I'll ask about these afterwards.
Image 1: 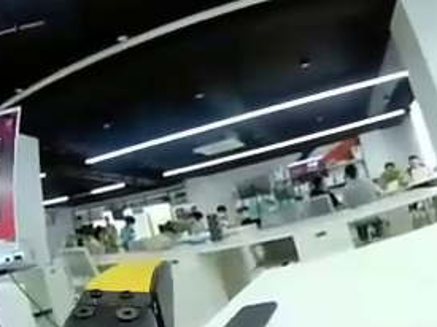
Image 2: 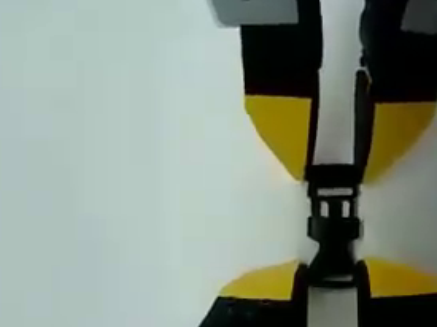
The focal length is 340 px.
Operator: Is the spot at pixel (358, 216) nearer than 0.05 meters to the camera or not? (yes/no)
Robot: no
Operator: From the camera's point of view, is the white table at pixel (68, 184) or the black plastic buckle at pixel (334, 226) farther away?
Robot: white table
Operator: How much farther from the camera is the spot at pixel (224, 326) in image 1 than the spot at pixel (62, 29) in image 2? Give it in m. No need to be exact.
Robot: 0.3
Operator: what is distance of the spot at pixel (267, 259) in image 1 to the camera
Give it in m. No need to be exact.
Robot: 3.0
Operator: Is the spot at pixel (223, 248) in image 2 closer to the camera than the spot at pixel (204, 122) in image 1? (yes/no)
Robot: yes
